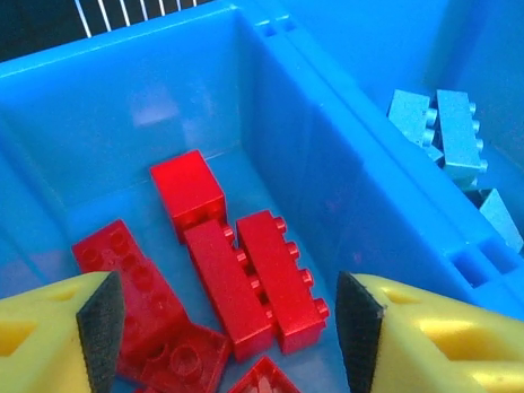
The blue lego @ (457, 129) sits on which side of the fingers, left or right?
right
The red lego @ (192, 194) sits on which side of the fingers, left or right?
left
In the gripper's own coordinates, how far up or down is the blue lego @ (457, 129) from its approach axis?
down by 4.5 centimeters
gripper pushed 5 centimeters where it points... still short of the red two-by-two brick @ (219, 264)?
yes
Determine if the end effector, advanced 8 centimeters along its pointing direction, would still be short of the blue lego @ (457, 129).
yes
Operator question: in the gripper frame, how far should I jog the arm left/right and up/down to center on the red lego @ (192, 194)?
left by 2.1 centimeters; down by 7.0 centimeters
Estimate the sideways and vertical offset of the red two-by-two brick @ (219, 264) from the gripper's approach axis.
left by 0.5 centimeters; down by 8.4 centimeters
